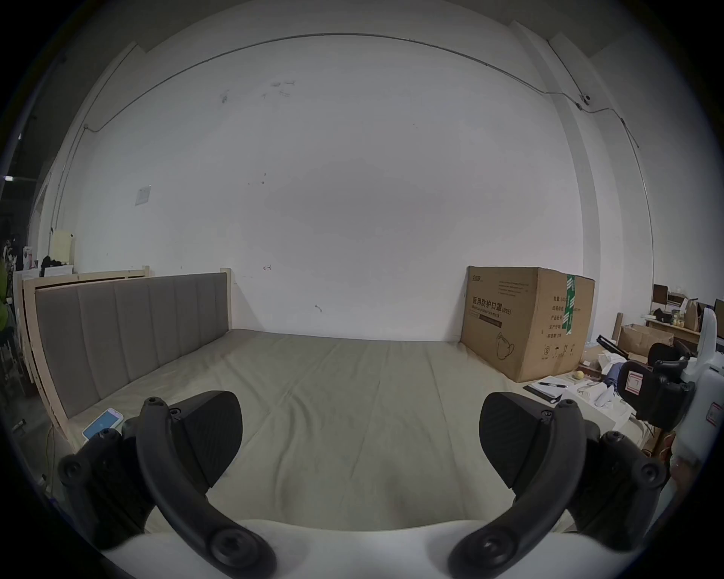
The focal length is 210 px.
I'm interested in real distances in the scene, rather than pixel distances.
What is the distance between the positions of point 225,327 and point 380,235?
3.590 ft

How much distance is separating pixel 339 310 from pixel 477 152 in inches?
58.58

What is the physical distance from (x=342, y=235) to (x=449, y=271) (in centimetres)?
70.0

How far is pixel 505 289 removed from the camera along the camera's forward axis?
0.887 m

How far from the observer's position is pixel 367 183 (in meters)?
1.195

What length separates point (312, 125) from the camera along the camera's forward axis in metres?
1.130

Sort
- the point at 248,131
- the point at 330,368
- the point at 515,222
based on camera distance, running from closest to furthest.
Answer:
the point at 330,368 < the point at 248,131 < the point at 515,222

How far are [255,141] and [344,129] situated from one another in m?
0.616

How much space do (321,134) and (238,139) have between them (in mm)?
622

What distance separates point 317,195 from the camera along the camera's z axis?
3.895 ft

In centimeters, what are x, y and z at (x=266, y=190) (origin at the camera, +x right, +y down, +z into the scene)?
(-59.8, -62.9, 116.3)

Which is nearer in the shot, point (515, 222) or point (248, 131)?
point (248, 131)

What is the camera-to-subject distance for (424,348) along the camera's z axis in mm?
1137

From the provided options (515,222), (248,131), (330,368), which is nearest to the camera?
(330,368)

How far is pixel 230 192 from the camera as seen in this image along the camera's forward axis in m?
1.145

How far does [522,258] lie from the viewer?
1.297 m

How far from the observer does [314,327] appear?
1.265 m

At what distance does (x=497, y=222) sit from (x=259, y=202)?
1.585 metres

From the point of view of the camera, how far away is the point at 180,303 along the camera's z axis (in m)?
0.722

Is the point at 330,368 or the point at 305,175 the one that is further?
the point at 305,175

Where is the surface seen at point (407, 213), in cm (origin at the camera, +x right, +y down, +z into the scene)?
(27.5, -46.4, 122.7)

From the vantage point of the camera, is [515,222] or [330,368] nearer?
[330,368]

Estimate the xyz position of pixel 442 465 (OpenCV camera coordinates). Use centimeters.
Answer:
(17.7, 38.8, 34.7)
